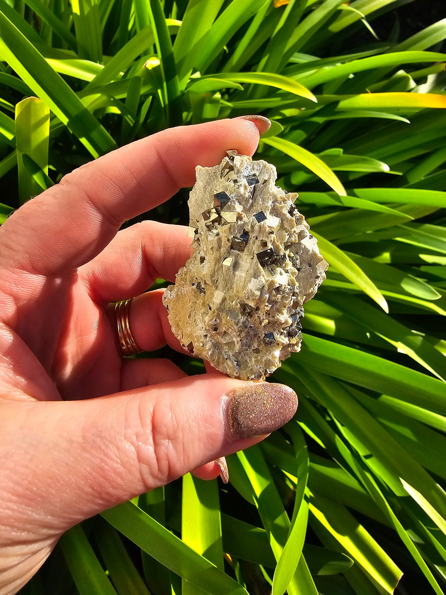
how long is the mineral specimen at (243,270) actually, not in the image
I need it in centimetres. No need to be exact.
5

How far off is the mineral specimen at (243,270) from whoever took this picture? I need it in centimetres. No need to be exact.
12

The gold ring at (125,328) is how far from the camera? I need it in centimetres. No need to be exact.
17

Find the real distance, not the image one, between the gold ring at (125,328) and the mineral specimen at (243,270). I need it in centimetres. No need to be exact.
6

